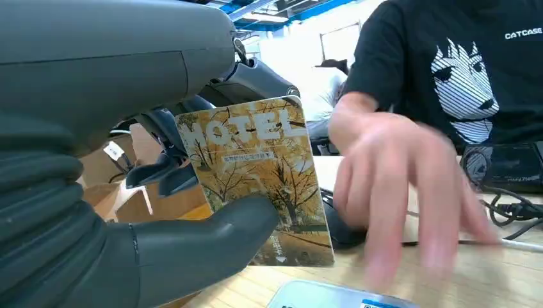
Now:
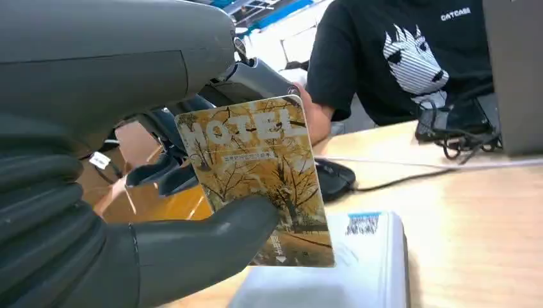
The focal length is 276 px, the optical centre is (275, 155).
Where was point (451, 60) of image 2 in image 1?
[511, 87]
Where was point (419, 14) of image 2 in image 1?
[481, 29]
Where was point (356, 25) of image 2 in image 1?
[406, 32]
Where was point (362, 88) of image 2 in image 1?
[403, 101]
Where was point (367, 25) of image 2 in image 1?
[418, 34]
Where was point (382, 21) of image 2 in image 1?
[436, 32]
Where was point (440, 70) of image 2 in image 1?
[491, 97]
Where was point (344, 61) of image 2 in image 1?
[385, 71]
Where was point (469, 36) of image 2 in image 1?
[535, 61]
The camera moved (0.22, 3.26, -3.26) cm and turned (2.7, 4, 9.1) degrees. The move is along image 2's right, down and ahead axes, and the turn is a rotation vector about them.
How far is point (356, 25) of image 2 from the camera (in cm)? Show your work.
In image 1: (406, 32)
Lens distortion: small
Without the rotation = (406, 32) rotated by (-2.7, -4, -9.1) degrees = (362, 34)
Parallax in y = 34 - 25 = 9 px, too small to triangulate
Depth by eye ≈ 58.9 cm
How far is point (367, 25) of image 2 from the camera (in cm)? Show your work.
In image 1: (418, 34)
Lens distortion: small
Without the rotation = (418, 34) rotated by (-2.7, -4, -9.1) degrees = (373, 34)
Parallax in y = 34 - 25 = 9 px, too small to triangulate
Depth by eye ≈ 58.5 cm
